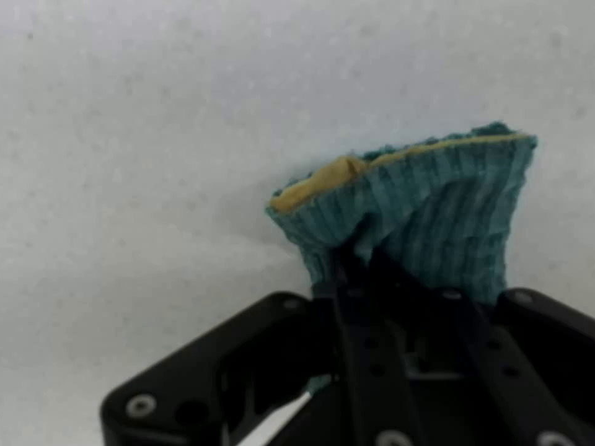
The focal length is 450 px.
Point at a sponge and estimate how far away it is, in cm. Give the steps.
Location: (460, 210)
Opposite edges: (278, 189), (512, 215)
Span in the image = sqrt((512 - 278)^2 + (215 - 189)^2) = 235 px
True span: about 7.5 cm
Depth = focal length * true span / span in the image = 450 * 7.5 / 235 = 14.4 cm
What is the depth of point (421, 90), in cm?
14.6
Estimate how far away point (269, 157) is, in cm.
16.0
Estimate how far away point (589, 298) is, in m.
0.177
